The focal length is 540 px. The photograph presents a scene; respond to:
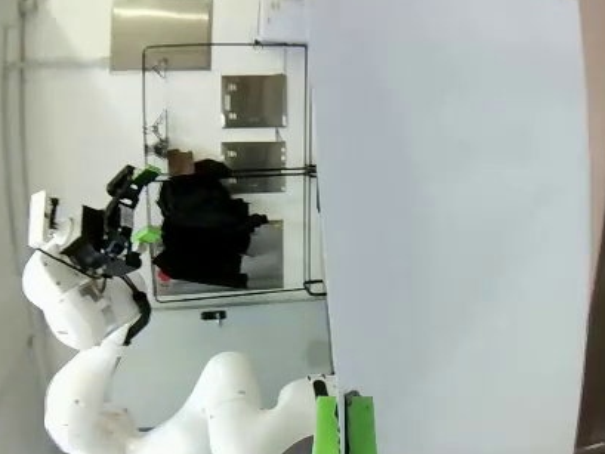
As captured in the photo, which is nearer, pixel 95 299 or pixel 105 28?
pixel 95 299

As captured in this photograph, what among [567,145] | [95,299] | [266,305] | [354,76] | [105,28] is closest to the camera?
[354,76]

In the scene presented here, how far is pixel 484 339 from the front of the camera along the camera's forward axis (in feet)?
0.560

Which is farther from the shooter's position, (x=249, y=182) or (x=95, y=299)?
(x=249, y=182)

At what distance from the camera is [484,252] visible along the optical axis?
16.5 cm

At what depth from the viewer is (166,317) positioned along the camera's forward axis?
4635 millimetres

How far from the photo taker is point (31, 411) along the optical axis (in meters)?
3.906

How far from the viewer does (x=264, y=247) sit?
180.19 inches

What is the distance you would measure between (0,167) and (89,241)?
3727 mm

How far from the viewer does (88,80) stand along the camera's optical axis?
159.59 inches

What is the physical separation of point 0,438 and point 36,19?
3284 millimetres

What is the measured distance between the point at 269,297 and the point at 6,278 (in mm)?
2256

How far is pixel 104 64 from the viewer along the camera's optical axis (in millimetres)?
4038

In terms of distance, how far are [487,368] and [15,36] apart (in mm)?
4653

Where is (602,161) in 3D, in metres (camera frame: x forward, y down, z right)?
(0.302, -0.045, 0.190)

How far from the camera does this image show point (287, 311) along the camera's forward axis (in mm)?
4715

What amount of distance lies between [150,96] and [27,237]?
1.554m

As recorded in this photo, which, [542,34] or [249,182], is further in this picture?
[249,182]

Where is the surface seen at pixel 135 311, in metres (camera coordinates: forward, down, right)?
(0.875, 0.140, -0.287)

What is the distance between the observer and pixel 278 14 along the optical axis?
384.7cm

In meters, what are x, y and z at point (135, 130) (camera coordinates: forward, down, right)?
(4.191, -0.794, -1.368)

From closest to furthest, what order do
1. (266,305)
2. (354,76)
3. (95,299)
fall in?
(354,76), (95,299), (266,305)

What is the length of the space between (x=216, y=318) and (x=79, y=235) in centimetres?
408.7
